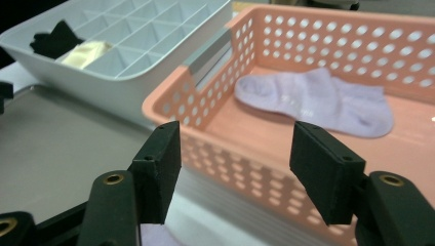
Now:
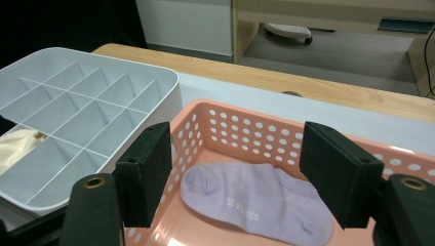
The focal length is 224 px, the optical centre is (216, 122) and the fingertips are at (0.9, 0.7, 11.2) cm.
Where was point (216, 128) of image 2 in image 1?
[270, 39]
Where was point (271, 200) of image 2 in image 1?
[327, 99]
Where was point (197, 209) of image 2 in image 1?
[252, 103]
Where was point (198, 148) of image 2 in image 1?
[250, 60]
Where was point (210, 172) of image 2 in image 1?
[263, 80]
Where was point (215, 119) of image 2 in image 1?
[270, 27]
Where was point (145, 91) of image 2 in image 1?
[197, 13]
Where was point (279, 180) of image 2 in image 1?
[334, 85]
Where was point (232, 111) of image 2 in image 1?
[290, 12]
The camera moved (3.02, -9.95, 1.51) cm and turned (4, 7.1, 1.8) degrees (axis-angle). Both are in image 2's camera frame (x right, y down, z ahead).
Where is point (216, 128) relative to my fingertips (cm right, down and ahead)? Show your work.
In image 1: (270, 39)
Lens distortion: small
Corrected for the turn = (270, 39) rotated by (-4, -7.1, -1.8) degrees = (238, 57)
Parallax in y = 57 - 128 = -71 px
Pixels from centre = 57 - 122 = -65 px
Depth = (focal length * move down - pixels from centre * move ahead) / parallax = (224 * (-9.95) - (-65) * 1.51) / (-71) = (-2228.8 - (-98.15)) / (-71) = -2130.65 / (-71) = 30.0 cm
Right of the camera = (x - centre x) * depth / focal length = (216 - 216) * 30.0 / 224 = 0.0 cm
Down from the camera = (y - centre y) * depth / focal length = (128 - 122) * 30.0 / 224 = 0.8 cm
From the fingertips = (right, down, depth) - fingertips = (0.0, 0.8, 30.0) - (0.9, 0.7, 11.2) = (-0.9, 0.1, 18.8) cm
Would the fingertips close on that exact spot? no
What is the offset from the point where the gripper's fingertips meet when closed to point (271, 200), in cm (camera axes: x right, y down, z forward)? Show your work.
In image 1: (327, 99)
Lens distortion: small
Corrected for the turn = (327, 99) rotated by (-4, -7.1, -1.8) degrees = (293, 113)
Parallax in y = 113 - 200 = -87 px
Pixels from centre = 113 - 122 = -9 px
Depth = (focal length * move down - pixels from centre * move ahead) / parallax = (224 * (-9.95) - (-9) * 1.51) / (-87) = (-2228.8 - (-13.59)) / (-87) = -2215.21 / (-87) = 25.5 cm
Right of the camera = (x - centre x) * depth / focal length = (271 - 216) * 25.5 / 224 = 6.3 cm
Down from the camera = (y - centre y) * depth / focal length = (200 - 122) * 25.5 / 224 = 8.9 cm
From the fingertips = (right, down, depth) - fingertips = (6.3, 8.9, 25.5) - (0.9, 0.7, 11.2) = (5.4, 8.2, 14.3) cm
Would the fingertips close on that exact spot? no
